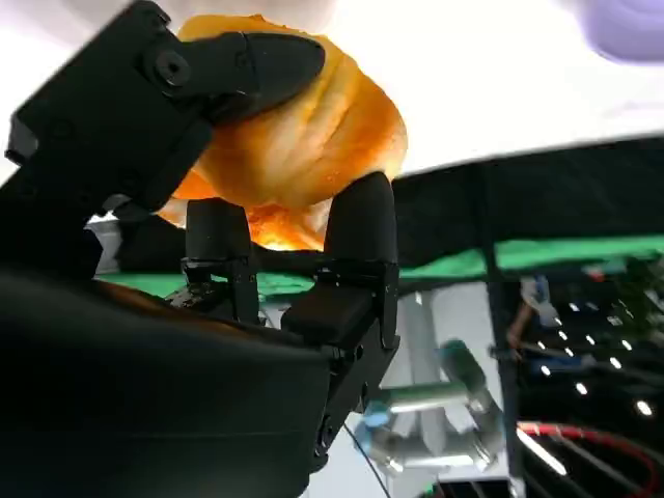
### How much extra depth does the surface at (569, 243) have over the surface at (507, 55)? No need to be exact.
About 51 centimeters

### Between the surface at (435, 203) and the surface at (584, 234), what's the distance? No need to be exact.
About 28 centimeters

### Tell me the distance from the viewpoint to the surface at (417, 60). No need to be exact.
About 24 centimeters

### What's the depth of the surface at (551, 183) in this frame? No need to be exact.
About 77 centimeters

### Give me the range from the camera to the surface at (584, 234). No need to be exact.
About 75 centimeters

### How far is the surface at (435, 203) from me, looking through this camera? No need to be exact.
About 81 centimeters

